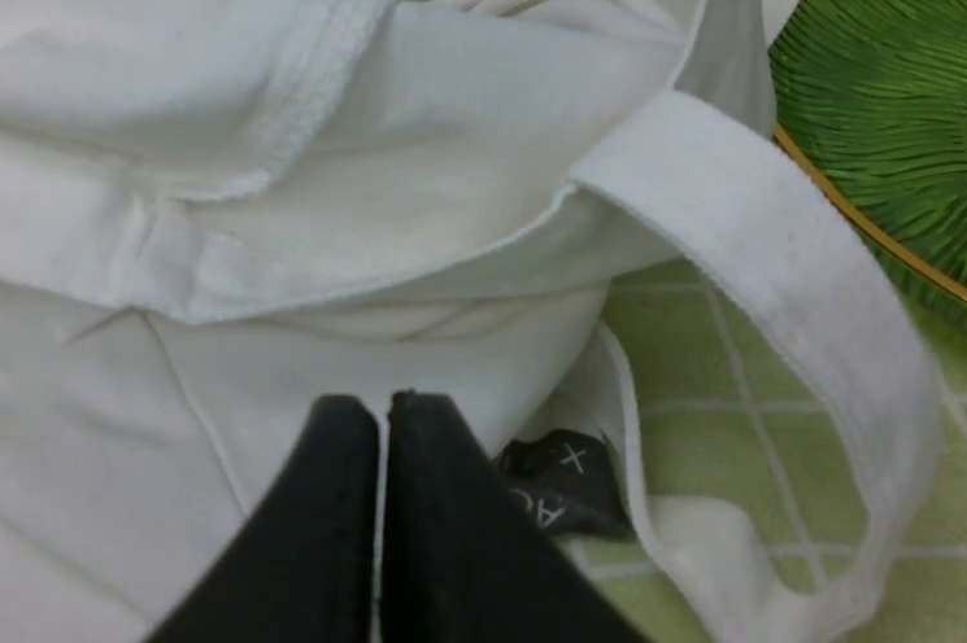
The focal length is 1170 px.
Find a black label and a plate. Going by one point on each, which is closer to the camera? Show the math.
Black label: at (558, 489), depth ≈ 25.0 cm
Plate: at (897, 33), depth ≈ 37.6 cm
Depths: 25.0 < 37.6
Closer to the camera: black label
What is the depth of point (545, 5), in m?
0.324
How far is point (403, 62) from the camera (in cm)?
19.7
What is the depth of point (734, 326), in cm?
28.9
